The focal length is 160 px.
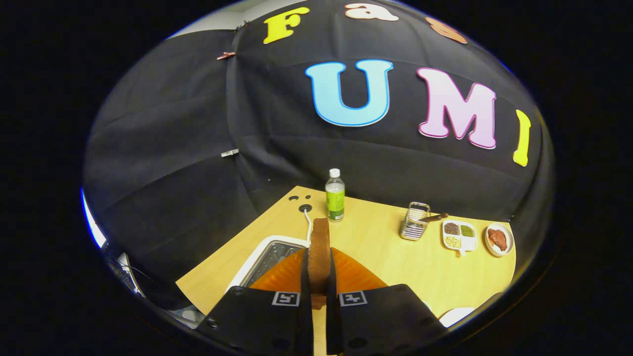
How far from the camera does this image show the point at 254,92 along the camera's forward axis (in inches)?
25.60

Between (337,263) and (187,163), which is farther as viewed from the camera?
(187,163)

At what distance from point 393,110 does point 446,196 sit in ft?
1.501

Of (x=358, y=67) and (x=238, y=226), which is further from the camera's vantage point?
(x=238, y=226)

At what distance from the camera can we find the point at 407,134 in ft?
1.654

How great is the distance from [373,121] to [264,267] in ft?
1.979

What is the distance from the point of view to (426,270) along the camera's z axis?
0.324m

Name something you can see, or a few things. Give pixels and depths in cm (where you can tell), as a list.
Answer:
- wooden table (395, 262): 38.0 cm
- white plate (455, 316)
- green-labelled bottle (335, 198): 52.2 cm
- wire rack (414, 222)
- white toaster (269, 257): 27.2 cm

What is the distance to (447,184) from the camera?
513 millimetres

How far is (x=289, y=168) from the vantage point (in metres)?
0.834

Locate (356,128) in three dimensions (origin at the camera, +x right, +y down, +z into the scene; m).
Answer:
(0.137, -0.247, 0.577)

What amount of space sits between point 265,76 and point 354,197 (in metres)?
0.807

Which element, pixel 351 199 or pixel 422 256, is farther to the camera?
pixel 351 199

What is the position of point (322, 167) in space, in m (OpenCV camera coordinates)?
(0.006, -0.091, 0.740)

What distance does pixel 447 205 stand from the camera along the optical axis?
1.807 ft

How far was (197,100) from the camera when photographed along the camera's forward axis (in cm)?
49.8

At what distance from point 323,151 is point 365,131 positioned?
0.697ft

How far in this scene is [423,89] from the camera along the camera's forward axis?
380 millimetres
